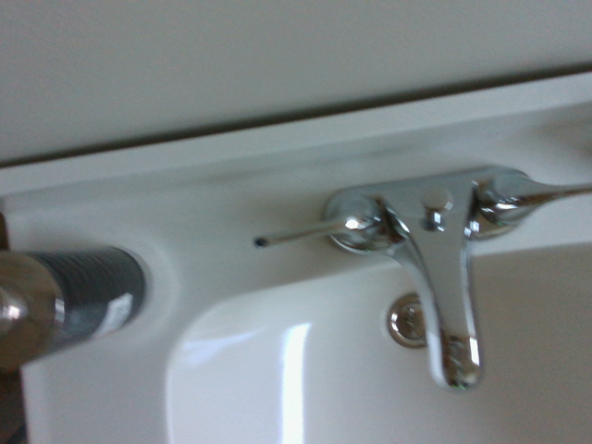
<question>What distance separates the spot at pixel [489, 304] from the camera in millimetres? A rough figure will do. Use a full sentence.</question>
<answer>Judging by eye, the spot at pixel [489, 304] is 406 mm from the camera.</answer>
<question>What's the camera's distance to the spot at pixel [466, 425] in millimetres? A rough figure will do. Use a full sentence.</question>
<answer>The z-distance from the camera to the spot at pixel [466, 425] is 405 mm.</answer>
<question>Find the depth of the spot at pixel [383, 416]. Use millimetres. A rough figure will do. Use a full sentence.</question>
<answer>The spot at pixel [383, 416] appears at a camera distance of 408 mm.</answer>
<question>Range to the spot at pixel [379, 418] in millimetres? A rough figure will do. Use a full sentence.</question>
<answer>Relative to the camera, the spot at pixel [379, 418] sits at a depth of 408 mm.</answer>
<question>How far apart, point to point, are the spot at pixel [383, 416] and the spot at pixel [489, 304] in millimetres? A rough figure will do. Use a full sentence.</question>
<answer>Going straight from the spot at pixel [383, 416] to the spot at pixel [489, 304] covers 111 mm.</answer>
